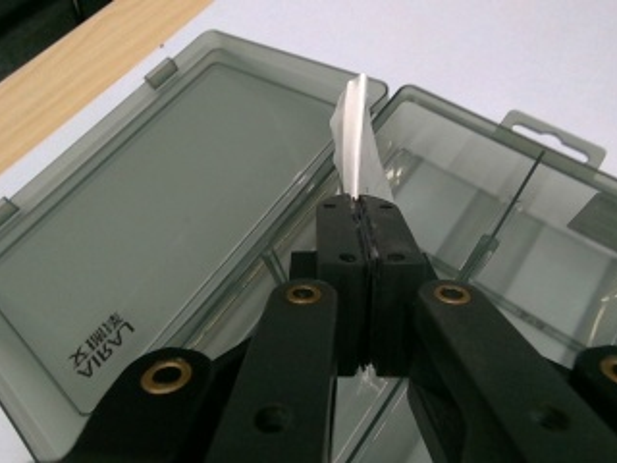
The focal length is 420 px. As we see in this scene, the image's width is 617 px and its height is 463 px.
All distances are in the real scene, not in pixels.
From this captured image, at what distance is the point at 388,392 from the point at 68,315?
0.143 meters

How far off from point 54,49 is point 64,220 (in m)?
0.176

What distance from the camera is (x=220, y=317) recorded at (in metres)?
0.177

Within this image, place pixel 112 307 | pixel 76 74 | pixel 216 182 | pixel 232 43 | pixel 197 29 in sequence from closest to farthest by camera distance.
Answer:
pixel 112 307, pixel 216 182, pixel 232 43, pixel 197 29, pixel 76 74

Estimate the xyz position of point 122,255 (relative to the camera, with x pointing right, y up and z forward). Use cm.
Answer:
(-8.8, -1.1, 20.1)

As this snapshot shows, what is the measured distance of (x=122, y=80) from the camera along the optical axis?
0.262m

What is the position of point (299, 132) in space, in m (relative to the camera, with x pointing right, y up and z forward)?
(-0.004, 0.052, 0.221)

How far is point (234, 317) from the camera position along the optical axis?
0.179 m

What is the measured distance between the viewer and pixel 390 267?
0.084 meters

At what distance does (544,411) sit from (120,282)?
0.185 meters

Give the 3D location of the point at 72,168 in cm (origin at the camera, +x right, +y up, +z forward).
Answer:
(-12.6, 3.3, 22.8)

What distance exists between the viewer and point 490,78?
9.09 inches

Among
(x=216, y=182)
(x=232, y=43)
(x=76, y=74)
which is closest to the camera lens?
(x=216, y=182)

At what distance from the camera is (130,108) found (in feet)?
0.796

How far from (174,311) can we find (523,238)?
0.159 metres

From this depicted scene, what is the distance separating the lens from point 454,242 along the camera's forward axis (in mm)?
189

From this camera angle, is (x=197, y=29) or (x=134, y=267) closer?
(x=134, y=267)

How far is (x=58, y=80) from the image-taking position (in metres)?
0.298

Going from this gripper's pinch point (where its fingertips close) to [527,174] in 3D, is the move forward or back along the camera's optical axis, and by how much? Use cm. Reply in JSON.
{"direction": "forward", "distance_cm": 5.7}

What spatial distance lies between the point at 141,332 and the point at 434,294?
14.6 centimetres

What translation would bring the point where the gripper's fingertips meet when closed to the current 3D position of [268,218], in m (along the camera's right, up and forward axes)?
(-0.033, 0.008, 0.086)

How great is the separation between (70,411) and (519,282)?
0.618 ft

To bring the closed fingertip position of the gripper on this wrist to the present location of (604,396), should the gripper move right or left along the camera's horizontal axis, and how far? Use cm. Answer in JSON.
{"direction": "right", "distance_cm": 2.5}

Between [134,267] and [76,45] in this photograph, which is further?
[76,45]

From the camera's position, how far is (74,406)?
168 mm

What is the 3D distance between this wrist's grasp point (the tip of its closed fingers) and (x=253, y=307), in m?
0.085

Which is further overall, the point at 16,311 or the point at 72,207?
the point at 72,207
